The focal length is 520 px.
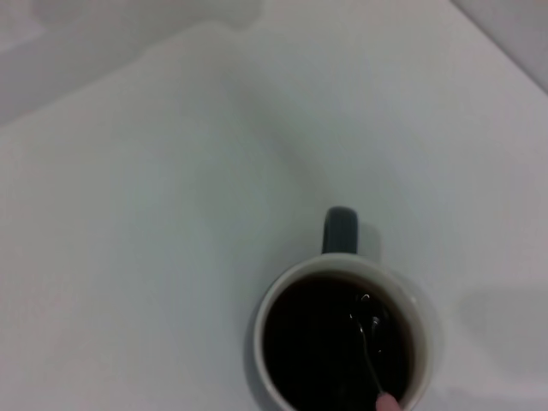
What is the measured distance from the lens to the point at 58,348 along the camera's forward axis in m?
0.30

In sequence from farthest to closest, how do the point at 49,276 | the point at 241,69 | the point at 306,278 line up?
the point at 241,69
the point at 49,276
the point at 306,278

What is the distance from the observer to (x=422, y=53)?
39.2 cm

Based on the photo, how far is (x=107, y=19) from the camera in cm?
39.4

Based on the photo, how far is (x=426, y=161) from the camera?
1.175ft

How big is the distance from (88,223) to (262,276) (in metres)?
0.12

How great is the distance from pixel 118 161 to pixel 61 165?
0.122 feet

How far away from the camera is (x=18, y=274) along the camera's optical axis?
31.9 cm

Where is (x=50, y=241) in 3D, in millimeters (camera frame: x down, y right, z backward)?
(21, -143, -328)

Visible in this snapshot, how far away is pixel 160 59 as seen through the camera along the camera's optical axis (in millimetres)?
382

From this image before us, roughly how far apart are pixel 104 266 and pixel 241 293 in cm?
8.6

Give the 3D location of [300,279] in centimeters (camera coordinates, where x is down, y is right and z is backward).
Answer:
(3.7, 1.0, -26.3)

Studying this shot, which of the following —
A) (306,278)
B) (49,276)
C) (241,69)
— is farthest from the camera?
(241,69)

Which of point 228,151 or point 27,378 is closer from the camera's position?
point 27,378

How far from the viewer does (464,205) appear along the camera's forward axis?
1.138ft

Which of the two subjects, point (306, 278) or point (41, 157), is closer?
point (306, 278)

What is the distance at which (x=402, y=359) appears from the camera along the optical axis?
25.6 centimetres

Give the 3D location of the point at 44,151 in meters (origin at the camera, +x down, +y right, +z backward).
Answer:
(-0.037, -0.157, -0.351)

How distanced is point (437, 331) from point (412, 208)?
0.08 metres

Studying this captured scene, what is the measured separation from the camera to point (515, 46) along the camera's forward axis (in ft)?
1.27

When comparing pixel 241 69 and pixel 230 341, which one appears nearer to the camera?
pixel 230 341

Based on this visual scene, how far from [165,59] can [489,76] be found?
9.39 inches

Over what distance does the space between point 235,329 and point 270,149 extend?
124 mm
